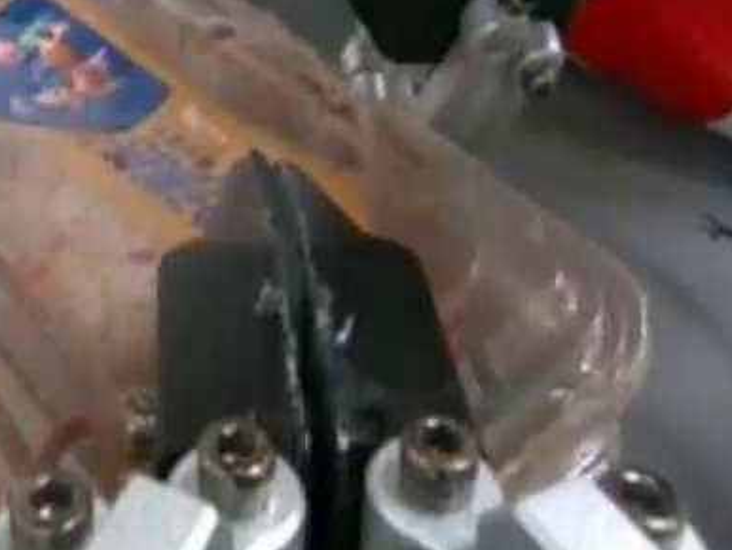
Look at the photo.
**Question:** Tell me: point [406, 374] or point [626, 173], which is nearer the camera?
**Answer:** point [406, 374]

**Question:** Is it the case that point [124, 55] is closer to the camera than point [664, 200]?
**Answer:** yes

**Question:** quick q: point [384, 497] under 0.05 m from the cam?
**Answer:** no

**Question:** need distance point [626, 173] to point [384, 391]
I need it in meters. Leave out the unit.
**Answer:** 0.178

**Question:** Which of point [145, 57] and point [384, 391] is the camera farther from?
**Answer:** point [145, 57]

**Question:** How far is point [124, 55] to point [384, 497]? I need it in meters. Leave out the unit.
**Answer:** 0.124

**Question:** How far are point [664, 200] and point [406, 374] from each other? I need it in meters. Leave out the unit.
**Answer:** 0.171

